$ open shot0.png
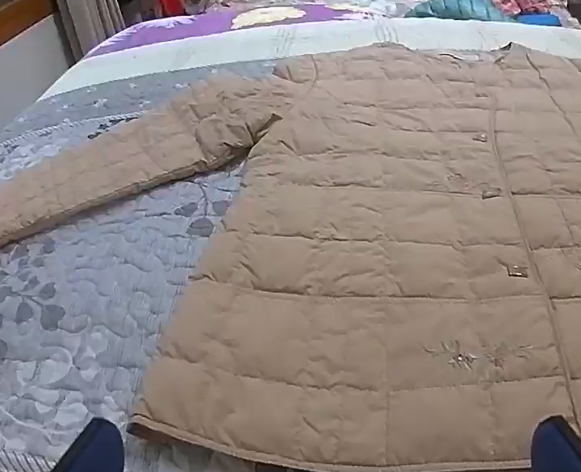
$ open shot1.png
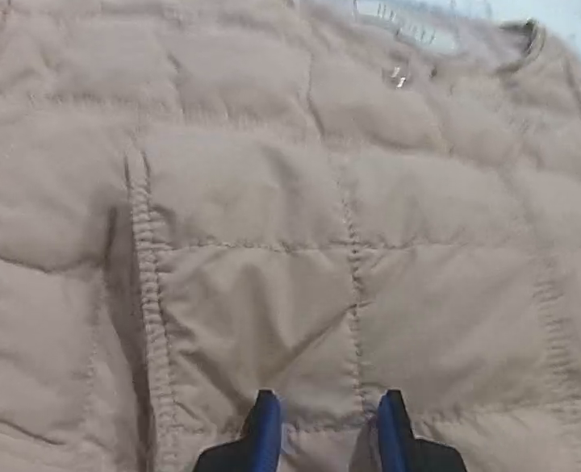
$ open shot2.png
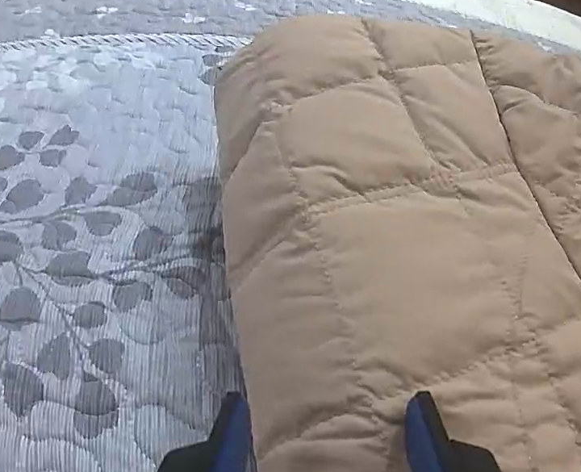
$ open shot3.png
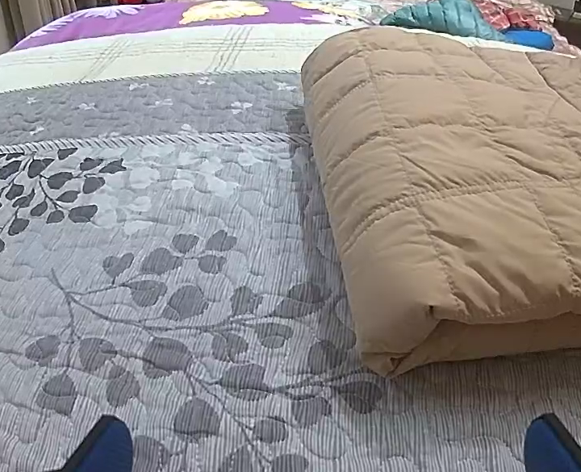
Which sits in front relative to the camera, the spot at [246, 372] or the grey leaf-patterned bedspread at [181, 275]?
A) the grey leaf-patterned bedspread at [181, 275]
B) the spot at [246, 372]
B)
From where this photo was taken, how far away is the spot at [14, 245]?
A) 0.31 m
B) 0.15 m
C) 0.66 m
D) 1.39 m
A)
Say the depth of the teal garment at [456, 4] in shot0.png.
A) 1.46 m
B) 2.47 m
A)
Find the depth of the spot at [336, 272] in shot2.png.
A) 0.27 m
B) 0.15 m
B)
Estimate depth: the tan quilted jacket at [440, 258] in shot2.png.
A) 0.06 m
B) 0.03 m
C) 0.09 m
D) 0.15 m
D)
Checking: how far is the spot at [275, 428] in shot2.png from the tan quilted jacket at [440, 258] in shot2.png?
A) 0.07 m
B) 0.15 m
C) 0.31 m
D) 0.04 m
A)
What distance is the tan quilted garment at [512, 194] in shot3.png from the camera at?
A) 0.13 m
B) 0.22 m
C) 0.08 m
B)
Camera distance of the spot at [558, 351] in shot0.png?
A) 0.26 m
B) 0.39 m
A)
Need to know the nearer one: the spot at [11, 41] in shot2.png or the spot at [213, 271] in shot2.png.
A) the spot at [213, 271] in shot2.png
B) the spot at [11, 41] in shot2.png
A)
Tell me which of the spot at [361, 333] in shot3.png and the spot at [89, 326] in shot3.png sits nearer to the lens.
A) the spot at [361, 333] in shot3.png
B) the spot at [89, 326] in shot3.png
A)
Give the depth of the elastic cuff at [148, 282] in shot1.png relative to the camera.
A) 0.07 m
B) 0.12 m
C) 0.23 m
B)
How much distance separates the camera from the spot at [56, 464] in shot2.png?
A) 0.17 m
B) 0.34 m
A)
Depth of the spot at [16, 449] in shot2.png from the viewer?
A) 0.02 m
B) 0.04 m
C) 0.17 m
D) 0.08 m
C)
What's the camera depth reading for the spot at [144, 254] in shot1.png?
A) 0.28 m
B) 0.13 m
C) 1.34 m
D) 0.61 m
B)
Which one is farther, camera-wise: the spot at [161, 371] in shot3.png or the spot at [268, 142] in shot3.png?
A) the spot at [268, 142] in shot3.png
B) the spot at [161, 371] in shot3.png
A)
